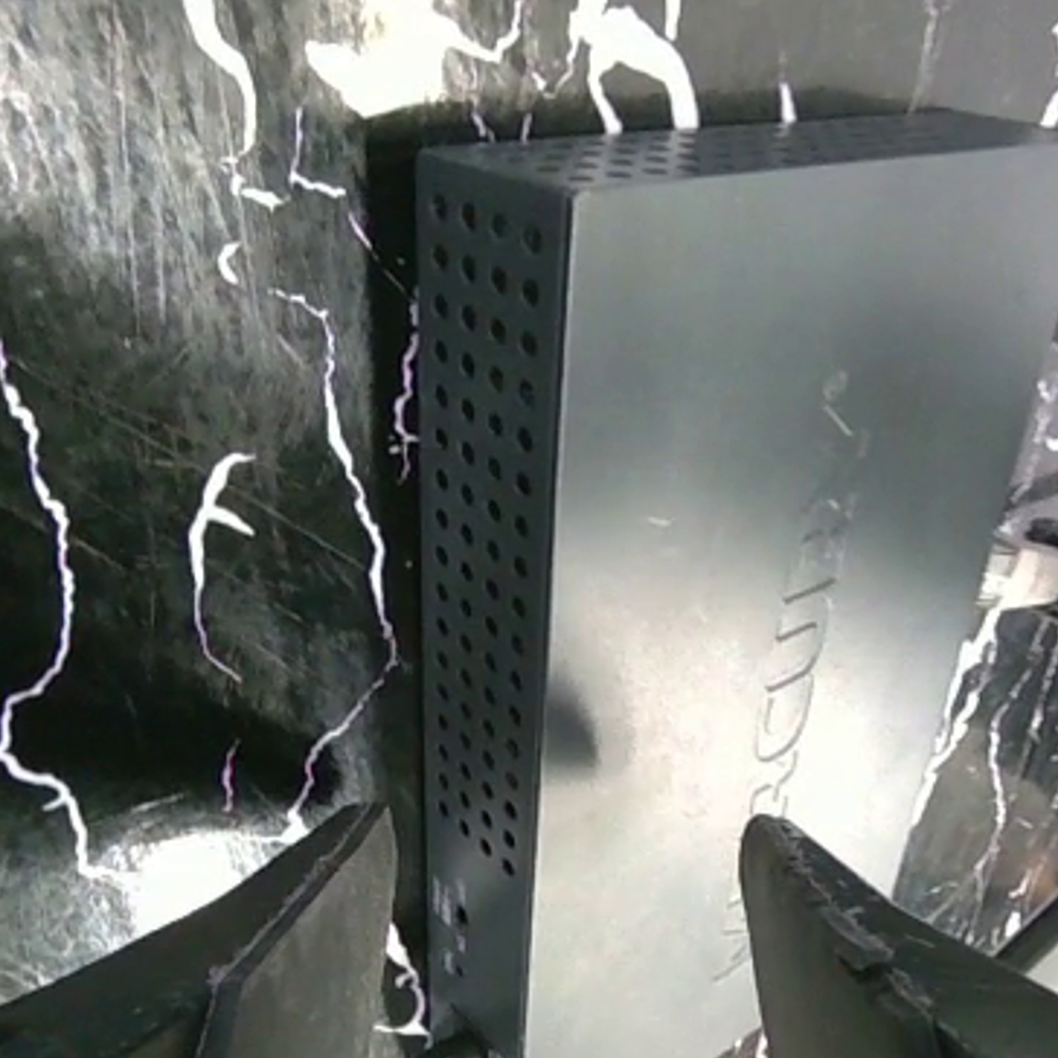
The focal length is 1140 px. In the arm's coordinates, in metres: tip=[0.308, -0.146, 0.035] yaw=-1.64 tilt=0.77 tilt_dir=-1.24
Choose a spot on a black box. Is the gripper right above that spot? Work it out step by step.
Black box: at (731, 358)
Spot straight below the gripper: (568, 843)
Gap right in the picture ≈ 0.019 m
Gap up in the picture ≈ 0.061 m
Picture right, in the arm's axes = (cos(yaw), sin(yaw)) = (cos(-1.64), sin(-1.64)) = (-0.069, -0.998)
Picture up, in the arm's axes = (-sin(yaw), cos(yaw)) = (0.998, -0.069)
Move = gap right × picture right + gap up × picture up = 0.019 × (-0.069, -0.998) + 0.061 × (0.998, -0.069) = (0.060, -0.023) m
New position = tip + move = (0.308, -0.146) + (0.060, -0.023) = (0.368, -0.169) m
Length of the move = √(0.060² + (-0.023)²) = 0.064 m
Lined up (within 0.02 m)? 0.064 ≥ 0.02, so no
